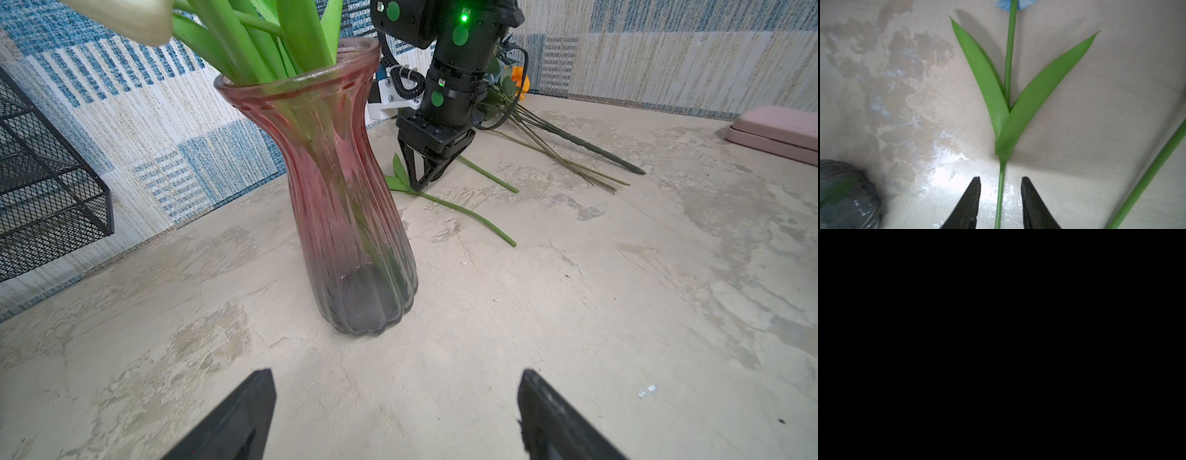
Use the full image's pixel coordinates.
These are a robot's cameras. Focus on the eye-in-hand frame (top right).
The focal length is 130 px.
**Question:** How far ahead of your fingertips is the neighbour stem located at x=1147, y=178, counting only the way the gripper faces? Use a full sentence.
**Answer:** Along where the gripper points, the separation between its tips and the neighbour stem located at x=1147, y=178 is 0.7 cm.

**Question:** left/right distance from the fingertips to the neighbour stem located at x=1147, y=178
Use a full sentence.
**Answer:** In the left-right direction, the neighbour stem located at x=1147, y=178 is displaced from the claw by 11.7 cm right.

